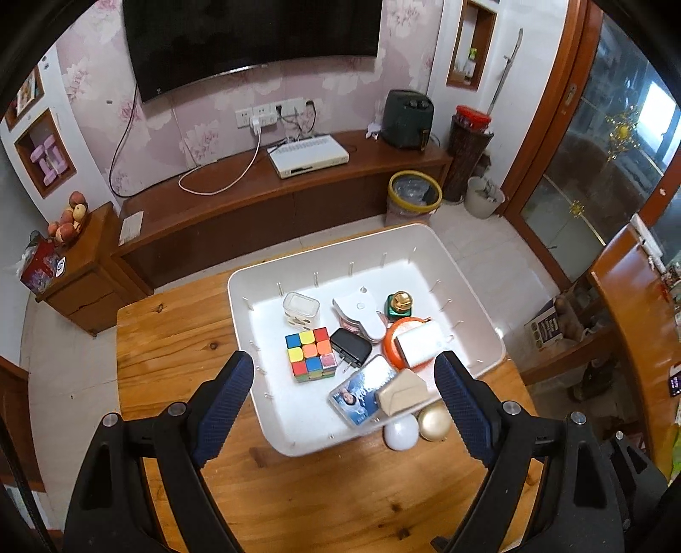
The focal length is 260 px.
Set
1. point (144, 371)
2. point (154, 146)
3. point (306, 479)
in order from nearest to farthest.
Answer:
point (306, 479), point (144, 371), point (154, 146)

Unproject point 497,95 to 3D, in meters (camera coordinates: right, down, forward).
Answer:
(0.956, -1.159, 1.063)

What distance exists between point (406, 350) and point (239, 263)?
1.12 m

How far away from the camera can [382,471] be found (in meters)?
0.28

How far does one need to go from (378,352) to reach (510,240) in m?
1.54

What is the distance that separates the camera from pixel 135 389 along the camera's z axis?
304 millimetres

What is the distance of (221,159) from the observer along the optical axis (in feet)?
3.66

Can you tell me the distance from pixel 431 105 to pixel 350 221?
2.534 feet

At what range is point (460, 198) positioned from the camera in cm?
152.8

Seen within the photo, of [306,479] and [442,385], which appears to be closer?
[442,385]

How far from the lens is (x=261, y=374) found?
0.33 meters

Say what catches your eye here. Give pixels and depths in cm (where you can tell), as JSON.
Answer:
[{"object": "card case", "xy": [361, 393], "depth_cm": 30.0}, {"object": "black plug", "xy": [350, 347], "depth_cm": 34.8}, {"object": "wooden table", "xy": [178, 341], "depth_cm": 35.7}, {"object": "gold round case", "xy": [434, 422], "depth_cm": 30.3}, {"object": "wooden chair", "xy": [629, 323]}, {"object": "TV bench", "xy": [298, 186], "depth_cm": 101.5}]

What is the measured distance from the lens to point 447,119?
1.29 m

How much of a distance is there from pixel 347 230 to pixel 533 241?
4.037 ft

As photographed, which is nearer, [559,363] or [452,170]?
[559,363]

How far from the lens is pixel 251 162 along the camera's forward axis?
3.508ft

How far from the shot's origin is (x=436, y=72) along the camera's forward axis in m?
1.01

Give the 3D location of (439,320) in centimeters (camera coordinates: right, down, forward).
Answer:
(16.0, 5.8, 40.1)
